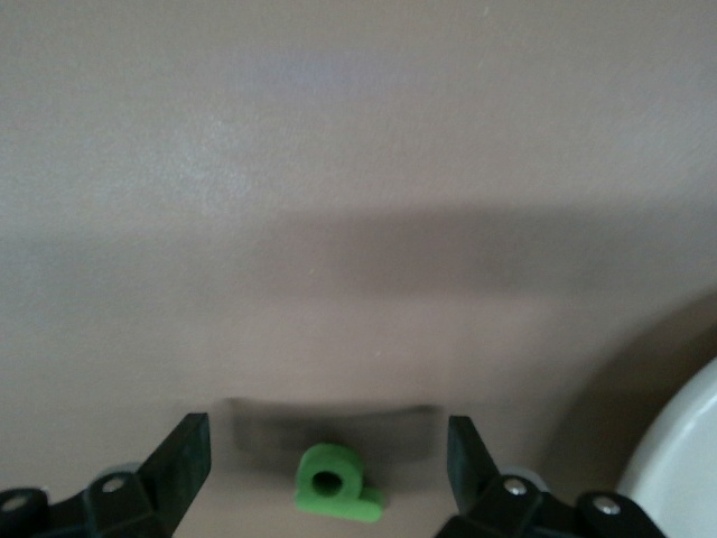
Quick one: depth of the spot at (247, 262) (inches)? About 6 in
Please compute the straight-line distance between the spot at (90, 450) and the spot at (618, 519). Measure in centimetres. About 18 cm
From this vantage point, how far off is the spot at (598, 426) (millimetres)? About 153 mm
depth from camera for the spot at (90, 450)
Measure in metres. About 0.17 m
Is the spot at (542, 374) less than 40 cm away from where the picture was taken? Yes
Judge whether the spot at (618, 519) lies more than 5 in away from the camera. No
